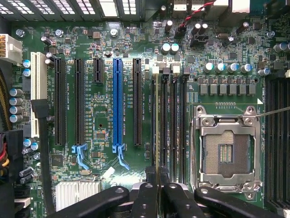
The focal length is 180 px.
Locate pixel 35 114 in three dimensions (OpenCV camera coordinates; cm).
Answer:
(-10.7, 0.3, 17.2)

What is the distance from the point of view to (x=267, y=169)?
0.197 meters

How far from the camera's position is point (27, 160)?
0.638 ft

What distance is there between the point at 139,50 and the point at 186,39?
52 mm

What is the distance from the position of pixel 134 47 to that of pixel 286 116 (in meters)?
0.184

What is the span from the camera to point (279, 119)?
7.67 inches

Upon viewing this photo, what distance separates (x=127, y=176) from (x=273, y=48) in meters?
0.216

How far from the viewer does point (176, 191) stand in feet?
0.340

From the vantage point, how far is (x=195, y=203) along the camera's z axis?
8.9 centimetres

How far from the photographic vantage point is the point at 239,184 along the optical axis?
19.3cm

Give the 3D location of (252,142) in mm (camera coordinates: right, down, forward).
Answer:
(120, 35, 195)

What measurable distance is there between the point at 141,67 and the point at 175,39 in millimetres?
48

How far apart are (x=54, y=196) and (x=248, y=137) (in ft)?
0.731

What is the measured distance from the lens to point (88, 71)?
19.5 centimetres

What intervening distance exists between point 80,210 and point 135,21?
18.4 centimetres

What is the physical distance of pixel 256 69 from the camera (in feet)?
0.644

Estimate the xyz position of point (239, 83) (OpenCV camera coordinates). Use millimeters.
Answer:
(105, -31, 195)

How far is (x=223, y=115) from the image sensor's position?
0.634 ft
